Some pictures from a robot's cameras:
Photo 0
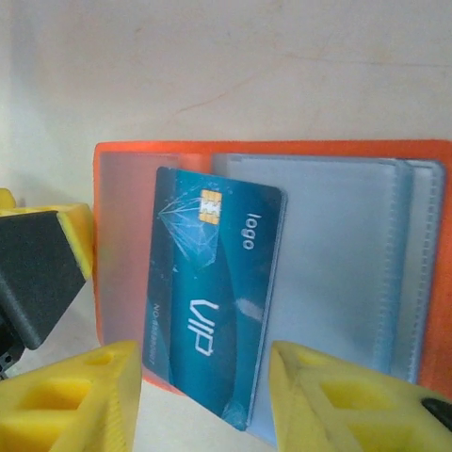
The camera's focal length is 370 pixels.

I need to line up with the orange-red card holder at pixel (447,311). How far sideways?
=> Just about 60mm right.
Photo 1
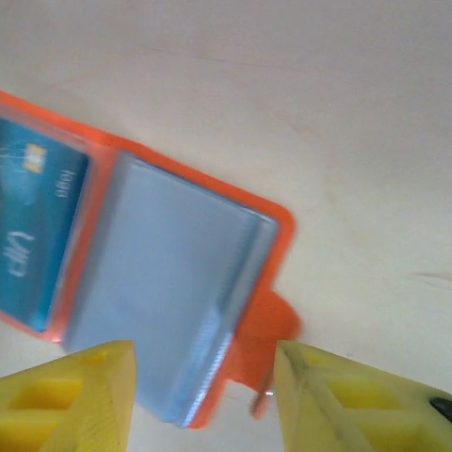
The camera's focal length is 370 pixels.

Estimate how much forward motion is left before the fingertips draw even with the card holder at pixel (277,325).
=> Still 37mm.
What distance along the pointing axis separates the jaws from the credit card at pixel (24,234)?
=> The credit card at pixel (24,234) is 73mm ahead.
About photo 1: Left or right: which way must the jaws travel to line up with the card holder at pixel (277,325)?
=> Confirmed: right.
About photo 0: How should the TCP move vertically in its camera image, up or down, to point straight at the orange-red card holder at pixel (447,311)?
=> Looks like up.
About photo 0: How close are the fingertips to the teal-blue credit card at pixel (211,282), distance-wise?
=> Approximately 42mm.
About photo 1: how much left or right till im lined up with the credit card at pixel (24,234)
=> It's 79mm left.
